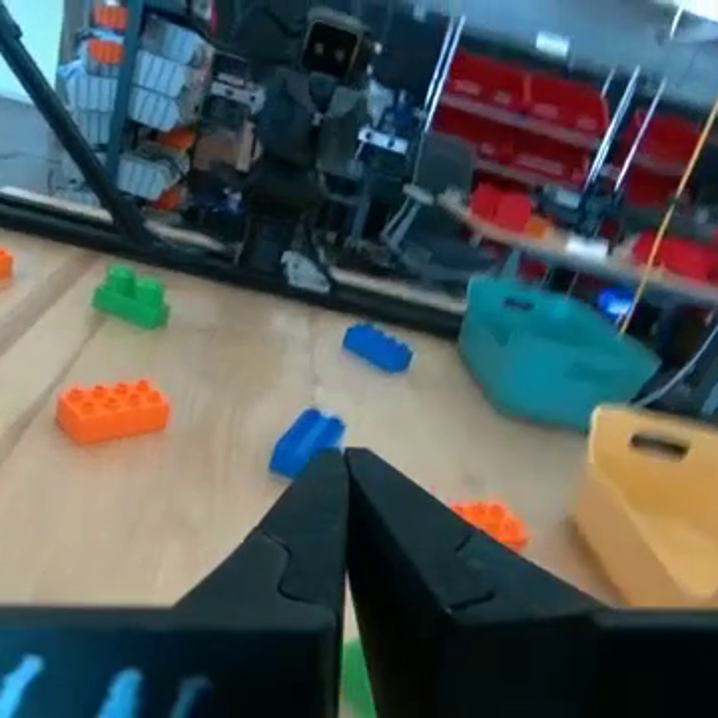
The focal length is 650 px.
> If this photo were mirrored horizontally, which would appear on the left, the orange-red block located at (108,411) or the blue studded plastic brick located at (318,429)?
the blue studded plastic brick
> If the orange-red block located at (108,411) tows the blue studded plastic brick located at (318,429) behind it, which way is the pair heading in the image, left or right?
left
